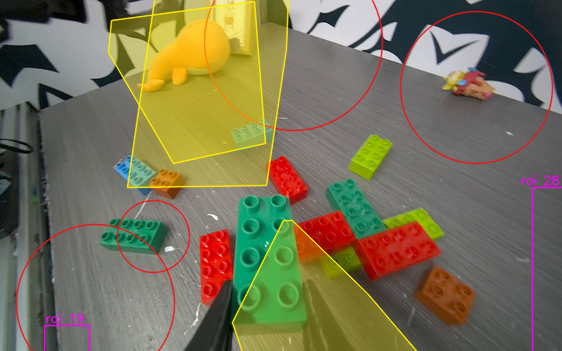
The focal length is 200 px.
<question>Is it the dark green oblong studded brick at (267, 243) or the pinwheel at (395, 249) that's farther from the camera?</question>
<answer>the pinwheel</answer>
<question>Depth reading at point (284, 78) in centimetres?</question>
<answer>approx. 47.6 cm</answer>
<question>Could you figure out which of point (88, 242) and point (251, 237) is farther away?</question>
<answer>point (88, 242)</answer>
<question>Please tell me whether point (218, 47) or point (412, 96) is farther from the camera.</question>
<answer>point (218, 47)</answer>
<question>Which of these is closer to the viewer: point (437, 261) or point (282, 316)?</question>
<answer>point (282, 316)</answer>
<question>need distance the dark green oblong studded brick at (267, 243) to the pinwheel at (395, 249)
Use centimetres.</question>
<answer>approx. 14.7 cm</answer>
